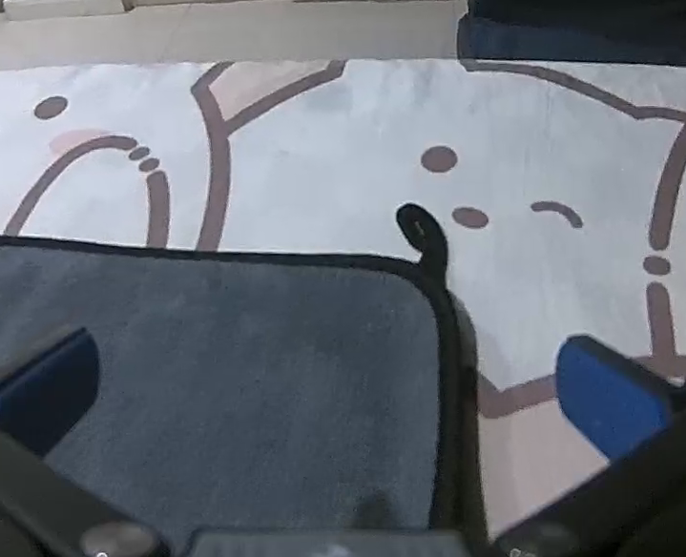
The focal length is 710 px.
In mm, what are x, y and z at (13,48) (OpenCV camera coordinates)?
(-1042, -699, 1979)

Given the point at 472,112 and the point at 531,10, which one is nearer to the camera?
the point at 472,112

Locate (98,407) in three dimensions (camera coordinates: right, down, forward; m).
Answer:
(-0.101, 0.056, 0.281)

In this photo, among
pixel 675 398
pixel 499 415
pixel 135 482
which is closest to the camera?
pixel 675 398

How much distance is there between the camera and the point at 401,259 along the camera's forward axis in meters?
0.32

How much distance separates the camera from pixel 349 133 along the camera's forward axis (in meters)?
0.40

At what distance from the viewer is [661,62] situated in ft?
3.06

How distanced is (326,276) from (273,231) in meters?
0.05

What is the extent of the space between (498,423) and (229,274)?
14.0 centimetres

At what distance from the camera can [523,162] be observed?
0.37 m

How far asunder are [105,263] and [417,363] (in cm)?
16.2

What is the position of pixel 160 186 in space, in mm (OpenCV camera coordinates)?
(-101, -50, 382)

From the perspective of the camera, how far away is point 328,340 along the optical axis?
0.981 feet

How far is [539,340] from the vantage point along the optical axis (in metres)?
0.30

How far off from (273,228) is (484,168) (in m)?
0.12

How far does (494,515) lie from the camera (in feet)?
0.82

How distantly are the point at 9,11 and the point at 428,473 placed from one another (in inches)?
93.40

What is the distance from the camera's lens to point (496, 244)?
335mm

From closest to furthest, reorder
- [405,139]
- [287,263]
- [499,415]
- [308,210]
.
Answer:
[499,415], [287,263], [308,210], [405,139]

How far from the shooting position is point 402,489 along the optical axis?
0.24 m

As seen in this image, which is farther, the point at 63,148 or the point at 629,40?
the point at 629,40

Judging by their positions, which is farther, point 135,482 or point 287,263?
point 287,263

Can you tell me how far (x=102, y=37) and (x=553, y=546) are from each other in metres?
2.16
